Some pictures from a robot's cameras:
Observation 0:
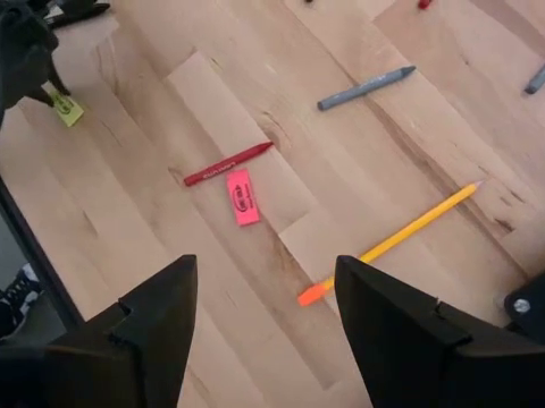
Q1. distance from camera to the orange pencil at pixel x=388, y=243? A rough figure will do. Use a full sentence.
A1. The picture puts the orange pencil at pixel x=388, y=243 at a depth of 312 millimeters.

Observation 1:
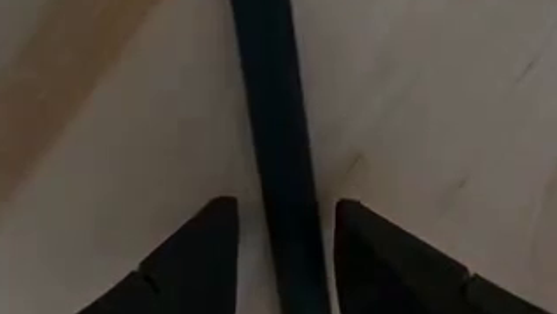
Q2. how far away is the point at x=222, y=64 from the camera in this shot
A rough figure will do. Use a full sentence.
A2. From the viewpoint of this photo, the point at x=222, y=64 is 103 millimeters away.

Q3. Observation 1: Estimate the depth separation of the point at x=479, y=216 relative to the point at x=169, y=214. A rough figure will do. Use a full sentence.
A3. The depth offset of the point at x=479, y=216 relative to the point at x=169, y=214 is 24 millimeters.

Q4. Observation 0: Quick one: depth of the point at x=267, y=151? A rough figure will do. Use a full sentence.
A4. The camera sees the point at x=267, y=151 at a depth of 336 millimeters.

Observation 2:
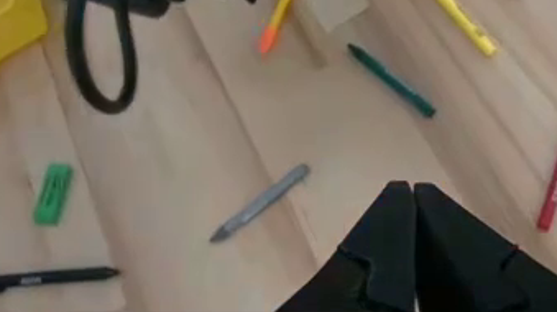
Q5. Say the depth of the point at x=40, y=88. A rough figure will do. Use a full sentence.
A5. Measured from the camera, the point at x=40, y=88 is 515 millimeters away.

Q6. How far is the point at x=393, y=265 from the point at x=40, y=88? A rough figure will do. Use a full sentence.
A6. As the crow flies, the point at x=393, y=265 to the point at x=40, y=88 is 506 millimeters.

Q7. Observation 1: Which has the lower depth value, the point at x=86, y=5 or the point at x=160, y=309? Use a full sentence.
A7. Between the point at x=86, y=5 and the point at x=160, y=309, the one more in the foreground is the point at x=160, y=309.

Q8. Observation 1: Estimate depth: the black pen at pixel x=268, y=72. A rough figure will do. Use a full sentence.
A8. The black pen at pixel x=268, y=72 has a depth from the camera of 99 millimeters.

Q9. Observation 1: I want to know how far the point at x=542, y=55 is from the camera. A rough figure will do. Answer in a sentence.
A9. The distance from the camera to the point at x=542, y=55 comes out to 125 millimeters.

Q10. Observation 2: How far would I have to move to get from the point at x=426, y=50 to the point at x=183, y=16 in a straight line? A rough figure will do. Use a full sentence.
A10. Going straight from the point at x=426, y=50 to the point at x=183, y=16 covers 219 millimeters.

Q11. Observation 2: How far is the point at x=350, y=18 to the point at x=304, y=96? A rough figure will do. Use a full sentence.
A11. The actual distance between the point at x=350, y=18 and the point at x=304, y=96 is close to 73 millimeters.

